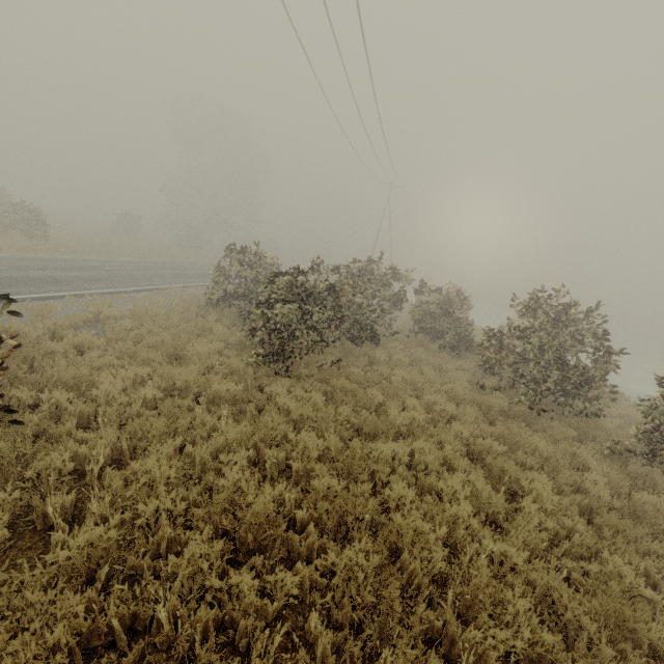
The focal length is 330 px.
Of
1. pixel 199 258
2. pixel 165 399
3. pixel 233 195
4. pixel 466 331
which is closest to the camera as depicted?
pixel 165 399

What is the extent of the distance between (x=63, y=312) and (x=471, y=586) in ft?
40.0

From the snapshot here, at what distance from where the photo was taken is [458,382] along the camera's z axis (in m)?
10.4

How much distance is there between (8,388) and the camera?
18.3 feet

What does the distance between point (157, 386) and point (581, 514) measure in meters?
8.38

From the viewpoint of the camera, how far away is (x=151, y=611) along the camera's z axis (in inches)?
116

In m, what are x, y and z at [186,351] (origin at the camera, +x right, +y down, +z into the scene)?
(-3.93, 0.52, 8.96)

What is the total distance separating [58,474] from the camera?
4.21m

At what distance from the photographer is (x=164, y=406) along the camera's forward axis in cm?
603

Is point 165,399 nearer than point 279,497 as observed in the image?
No

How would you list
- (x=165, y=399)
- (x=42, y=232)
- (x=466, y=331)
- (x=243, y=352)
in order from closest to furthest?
(x=165, y=399) → (x=243, y=352) → (x=466, y=331) → (x=42, y=232)

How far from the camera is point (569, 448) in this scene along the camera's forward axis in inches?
278

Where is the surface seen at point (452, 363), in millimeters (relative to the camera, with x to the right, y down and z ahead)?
(4542, 1189, 12477)

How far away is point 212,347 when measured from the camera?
30.0 feet

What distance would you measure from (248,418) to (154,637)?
3.52m

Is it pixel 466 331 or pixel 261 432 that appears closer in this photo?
pixel 261 432

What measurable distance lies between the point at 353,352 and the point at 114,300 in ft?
30.4

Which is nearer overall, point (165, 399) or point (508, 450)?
point (165, 399)

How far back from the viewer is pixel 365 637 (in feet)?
9.95

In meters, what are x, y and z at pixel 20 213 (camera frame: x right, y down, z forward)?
(-20.00, -7.62, 21.30)

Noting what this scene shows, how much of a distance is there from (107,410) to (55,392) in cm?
105

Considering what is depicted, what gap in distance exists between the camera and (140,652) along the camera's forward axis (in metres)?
2.76
